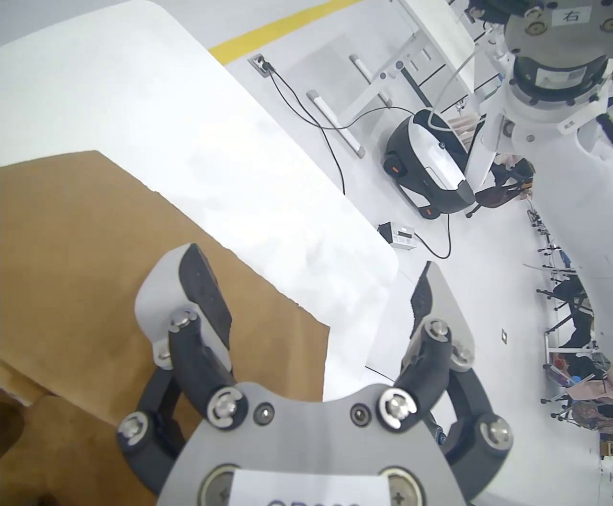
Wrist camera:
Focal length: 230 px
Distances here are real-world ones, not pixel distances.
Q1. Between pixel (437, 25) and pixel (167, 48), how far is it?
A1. approximately 1158 mm

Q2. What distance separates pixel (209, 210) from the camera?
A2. approximately 272 mm

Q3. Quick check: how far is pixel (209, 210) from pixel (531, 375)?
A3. approximately 3466 mm

